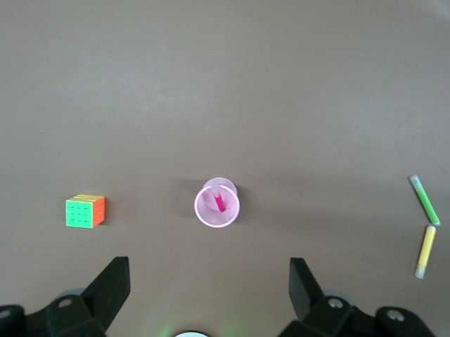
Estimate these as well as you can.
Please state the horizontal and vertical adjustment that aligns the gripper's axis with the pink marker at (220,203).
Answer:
0.005 m left / 0.044 m down.
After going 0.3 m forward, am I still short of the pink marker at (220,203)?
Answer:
Yes.
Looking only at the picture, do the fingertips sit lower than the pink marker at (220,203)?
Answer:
Yes.
